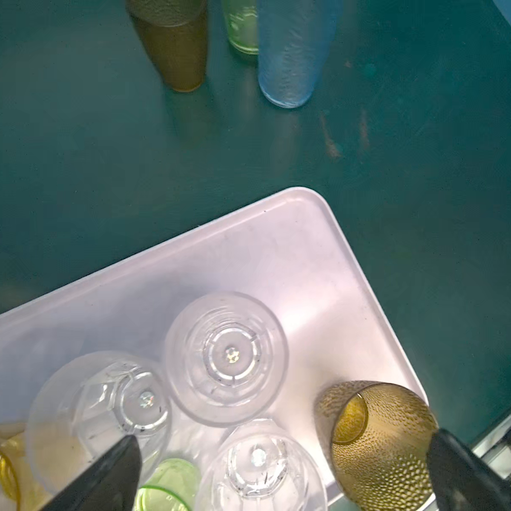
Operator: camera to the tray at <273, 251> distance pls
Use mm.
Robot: 297 millimeters
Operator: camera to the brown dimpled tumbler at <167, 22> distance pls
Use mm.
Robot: 252 millimeters
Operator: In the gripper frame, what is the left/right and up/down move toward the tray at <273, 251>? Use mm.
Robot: left 7 millimeters; down 20 millimeters
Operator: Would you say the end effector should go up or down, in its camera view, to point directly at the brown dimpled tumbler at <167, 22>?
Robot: up
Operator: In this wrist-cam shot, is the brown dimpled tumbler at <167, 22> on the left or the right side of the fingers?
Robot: left
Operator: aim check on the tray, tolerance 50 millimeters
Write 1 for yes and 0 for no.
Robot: 1
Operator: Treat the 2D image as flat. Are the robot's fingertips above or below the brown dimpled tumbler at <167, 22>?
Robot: below
